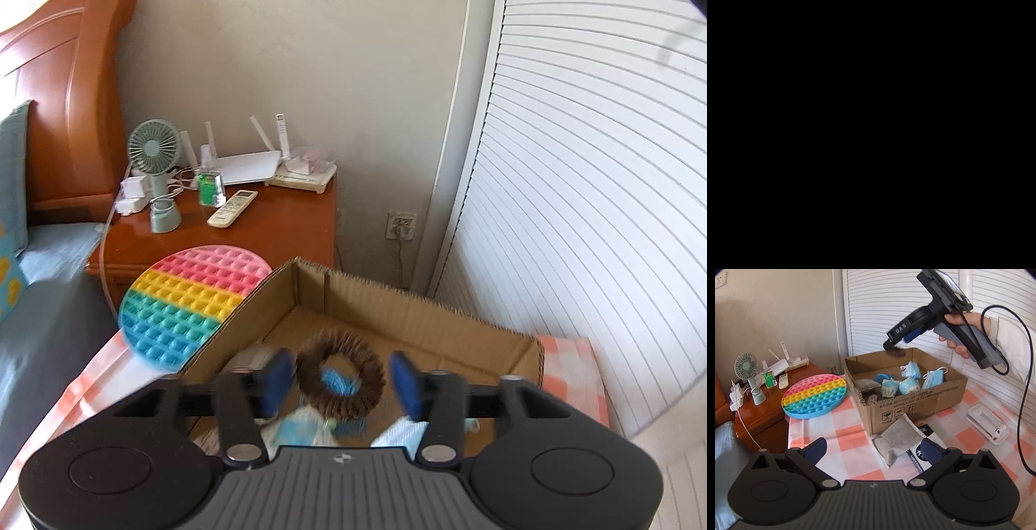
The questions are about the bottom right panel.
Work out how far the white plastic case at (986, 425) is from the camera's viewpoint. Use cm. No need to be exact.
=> about 26 centimetres
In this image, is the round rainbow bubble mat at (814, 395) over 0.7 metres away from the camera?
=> nope
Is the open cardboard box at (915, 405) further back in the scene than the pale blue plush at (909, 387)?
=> nope
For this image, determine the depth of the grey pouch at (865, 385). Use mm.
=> about 343 millimetres
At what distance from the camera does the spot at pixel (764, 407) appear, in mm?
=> about 463 millimetres
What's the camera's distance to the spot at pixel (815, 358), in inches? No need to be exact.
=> about 36 inches
